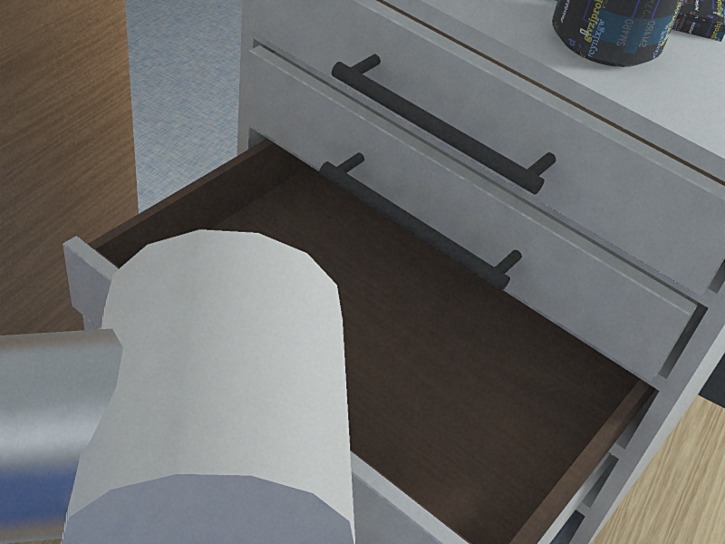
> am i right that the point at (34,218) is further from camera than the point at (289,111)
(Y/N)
Y
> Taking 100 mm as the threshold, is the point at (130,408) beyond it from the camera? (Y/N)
Y
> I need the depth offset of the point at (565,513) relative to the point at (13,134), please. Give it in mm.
-355
